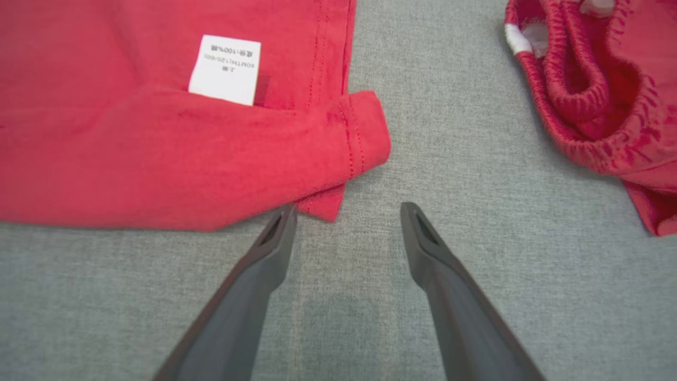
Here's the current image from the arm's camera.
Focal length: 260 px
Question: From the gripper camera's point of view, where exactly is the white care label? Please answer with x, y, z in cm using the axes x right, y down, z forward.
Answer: -5.1, -5.2, 11.6

